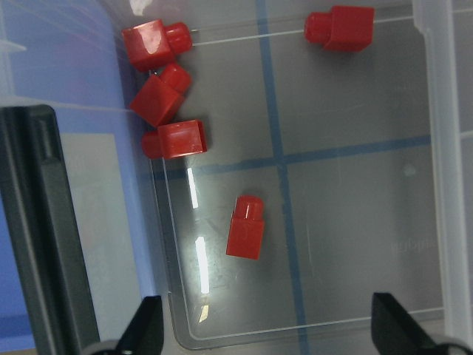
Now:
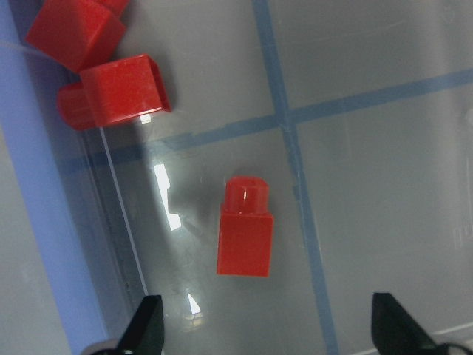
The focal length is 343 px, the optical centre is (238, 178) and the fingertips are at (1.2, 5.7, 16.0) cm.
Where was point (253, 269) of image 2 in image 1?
[249, 254]
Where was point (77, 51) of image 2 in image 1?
[157, 115]
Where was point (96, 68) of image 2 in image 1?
[167, 125]
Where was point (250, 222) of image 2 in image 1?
[249, 224]
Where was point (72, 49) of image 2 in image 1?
[155, 114]
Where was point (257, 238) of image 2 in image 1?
[253, 235]
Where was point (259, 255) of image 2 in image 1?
[254, 246]
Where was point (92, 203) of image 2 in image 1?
[152, 202]
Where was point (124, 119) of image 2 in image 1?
[179, 156]
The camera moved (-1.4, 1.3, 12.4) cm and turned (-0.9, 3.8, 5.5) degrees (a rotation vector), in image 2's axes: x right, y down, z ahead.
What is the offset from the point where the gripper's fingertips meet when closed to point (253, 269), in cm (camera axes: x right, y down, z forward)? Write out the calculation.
Match in image 1: (249, 254)
Lens distortion: small
Corrected for the turn = (249, 254) rotated by (0.9, -3.8, -5.5) degrees = (233, 248)
Disparity in y = 248 - 269 = -21 px
Pixels from centre = 248 - 178 = 70 px
Depth = (focal length × move down - pixels from centre × move ahead) / disparity = (343 × 1.3 - 70 × 12.4) / (-21) = (445.9 - 868) / (-21) = -422.1 / (-21) = 20.1 cm
Right of the camera = (x - centre x) × depth / focal length = (253 - 238) × 20.1 / 343 = 0.9 cm
Down from the camera = (y - centre y) × depth / focal length = (269 - 178) × 20.1 / 343 = 5.3 cm
Offset = (right, down, depth) - fingertips = (0.9, 5.3, 20.1) - (1.2, 5.7, 16.0) = (-0.3, -0.4, 4.1) cm
Between the fingers? no
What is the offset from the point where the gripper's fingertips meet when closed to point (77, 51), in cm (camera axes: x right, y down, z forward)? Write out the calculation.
Match in image 1: (157, 115)
Lens distortion: small
Corrected for the turn = (157, 115) rotated by (0.9, -3.8, -5.5) degrees = (126, 118)
Disparity in y = 118 - 51 = 67 px
Pixels from centre = 118 - 178 = -60 px
Depth = (focal length × move down - pixels from centre × move ahead) / disparity = (343 × 1.3 - (-60) × 12.4) / 67 = (445.9 - (-744)) / 67 = 1189.9 / 67 = 17.8 cm
Right of the camera = (x - centre x) × depth / focal length = (77 - 238) × 17.8 / 343 = -8.4 cm
Down from the camera = (y - centre y) × depth / focal length = (51 - 178) × 17.8 / 343 = -6.6 cm
Offset = (right, down, depth) - fingertips = (-8.4, -6.6, 17.8) - (1.2, 5.7, 16.0) = (-9.6, -12.3, 1.8) cm
Between the fingers? no
